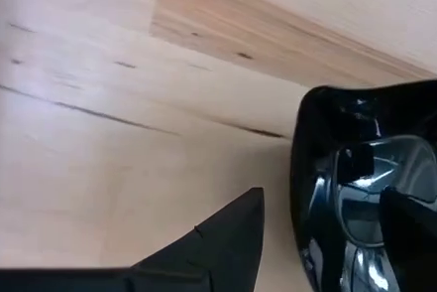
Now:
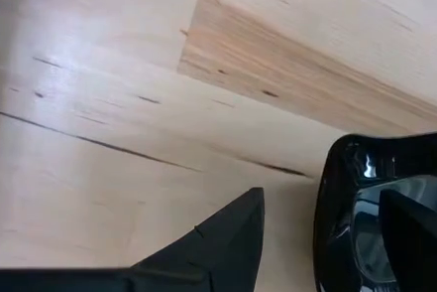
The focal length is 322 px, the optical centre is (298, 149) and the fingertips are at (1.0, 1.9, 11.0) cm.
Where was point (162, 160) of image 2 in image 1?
[140, 125]
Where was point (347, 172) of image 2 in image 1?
[321, 128]
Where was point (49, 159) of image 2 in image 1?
[28, 124]
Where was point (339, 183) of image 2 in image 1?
[313, 139]
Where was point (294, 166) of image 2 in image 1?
[272, 128]
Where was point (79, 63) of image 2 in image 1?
[54, 28]
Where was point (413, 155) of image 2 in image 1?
[389, 109]
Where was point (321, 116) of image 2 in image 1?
[298, 78]
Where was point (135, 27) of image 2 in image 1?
out of view
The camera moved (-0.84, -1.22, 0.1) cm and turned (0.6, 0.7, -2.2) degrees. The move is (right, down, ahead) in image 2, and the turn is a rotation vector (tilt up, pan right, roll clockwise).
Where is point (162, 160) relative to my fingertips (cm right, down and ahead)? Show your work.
Same point in image 1: (140, 125)
Lens distortion: small
Without the rotation = (140, 125) rotated by (-0.6, -0.7, 2.2) degrees = (136, 122)
Parallax in y = 122 - 160 = -38 px
Pixels from centre = 122 - 149 = -27 px
Depth = (focal length * move down - pixels from centre * move ahead) / parallax = (322 * (-1.22) - (-27) * 0.1) / (-38) = (-392.84 - (-2.7)) / (-38) = -390.14 / (-38) = 10.3 cm
Right of the camera = (x - centre x) * depth / focal length = (162 - 298) * 10.3 / 322 = -4.4 cm
Down from the camera = (y - centre y) * depth / focal length = (160 - 149) * 10.3 / 322 = 0.4 cm
Offset = (right, down, depth) - fingertips = (-4.4, 0.4, 10.3) - (1.0, 1.9, 11.0) = (-5.4, -1.5, -0.7) cm
Between the fingers? no
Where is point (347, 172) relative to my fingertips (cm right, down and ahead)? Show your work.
Same point in image 1: (321, 128)
Lens distortion: small
Without the rotation = (321, 128) rotated by (-0.6, -0.7, 2.2) degrees = (318, 132)
Parallax in y = 132 - 172 = -40 px
Pixels from centre = 132 - 149 = -17 px
Depth = (focal length * move down - pixels from centre * move ahead) / parallax = (322 * (-1.22) - (-17) * 0.1) / (-40) = (-392.84 - (-1.7)) / (-40) = -391.14 / (-40) = 9.8 cm
Right of the camera = (x - centre x) * depth / focal length = (347 - 298) * 9.8 / 322 = 1.5 cm
Down from the camera = (y - centre y) * depth / focal length = (172 - 149) * 9.8 / 322 = 0.7 cm
Offset = (right, down, depth) - fingertips = (1.5, 0.7, 9.8) - (1.0, 1.9, 11.0) = (0.5, -1.2, -1.2) cm
Between the fingers? maybe
